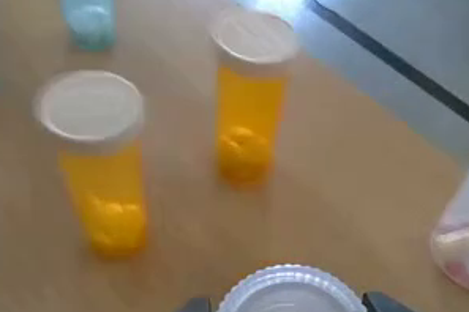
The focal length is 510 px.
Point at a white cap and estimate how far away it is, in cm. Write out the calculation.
Position in the image: (89, 104)
Edges: (35, 111), (142, 111)
Apparent size = 142 - 35 = 107 px
True size ~ 2.7 cm
Depth = focal length * true size / apparent size = 510 * 2.7 / 107 = 12.9 cm
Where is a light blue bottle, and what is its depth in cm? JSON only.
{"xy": [92, 24], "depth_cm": 22.9}
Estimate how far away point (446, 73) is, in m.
1.775
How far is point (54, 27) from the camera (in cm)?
24.3
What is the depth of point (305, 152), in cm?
20.9
